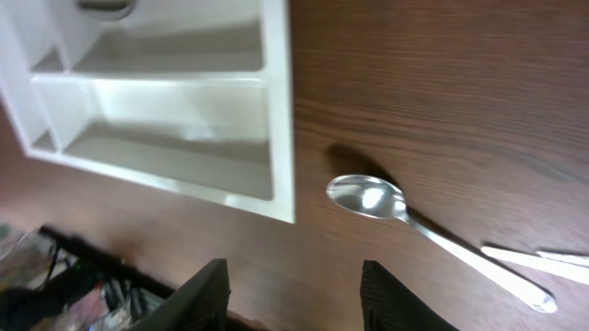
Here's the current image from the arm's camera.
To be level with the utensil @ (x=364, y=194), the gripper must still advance 14 cm.
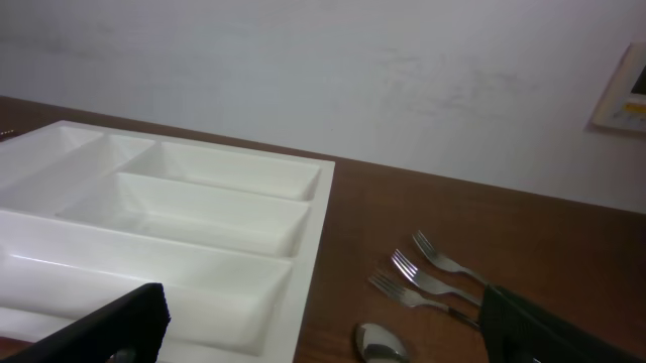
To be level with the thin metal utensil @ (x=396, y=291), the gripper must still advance 19 cm.
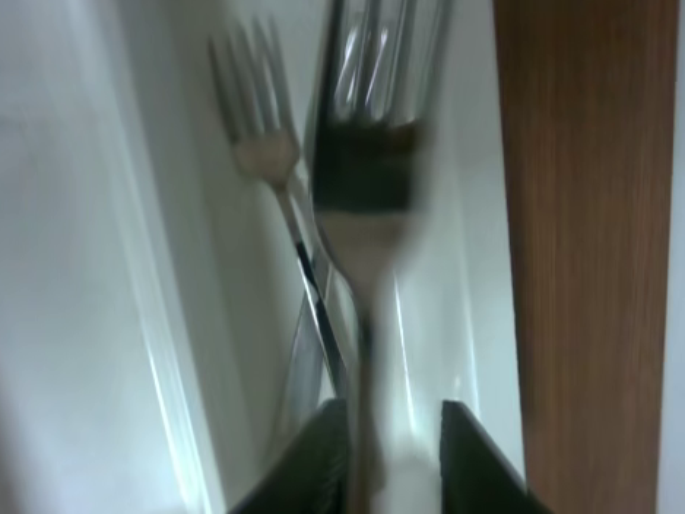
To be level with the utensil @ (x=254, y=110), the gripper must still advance 12 cm.
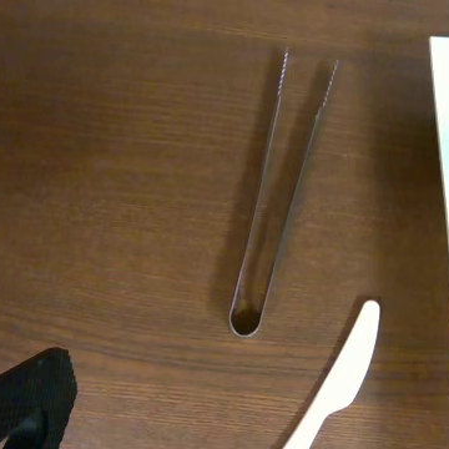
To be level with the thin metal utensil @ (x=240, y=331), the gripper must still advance 15 cm.
